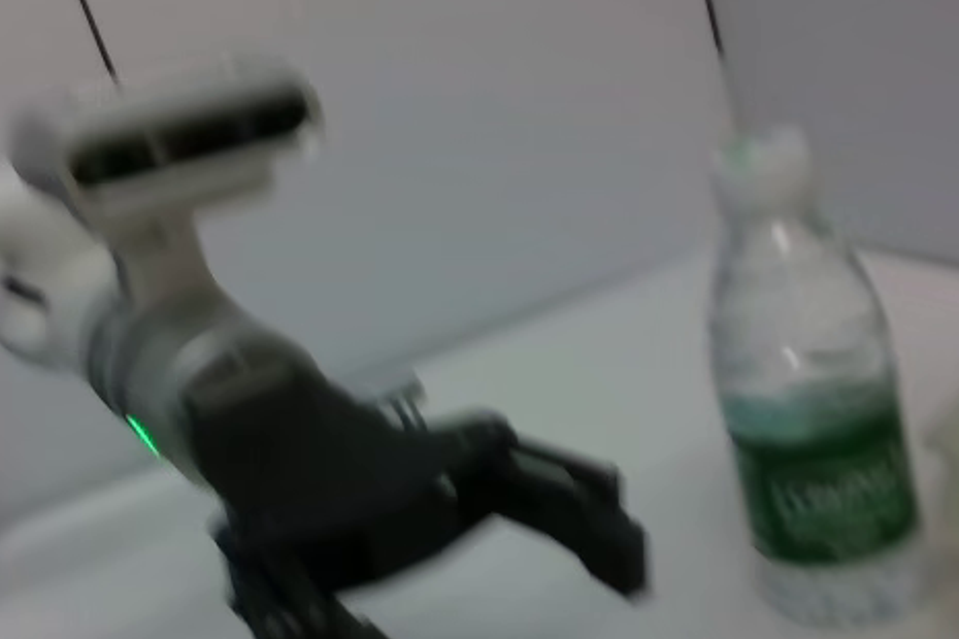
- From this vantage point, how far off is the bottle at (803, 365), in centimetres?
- The bottle at (803, 365) sits about 41.2 centimetres away.
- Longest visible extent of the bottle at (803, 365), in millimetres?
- close to 173 millimetres
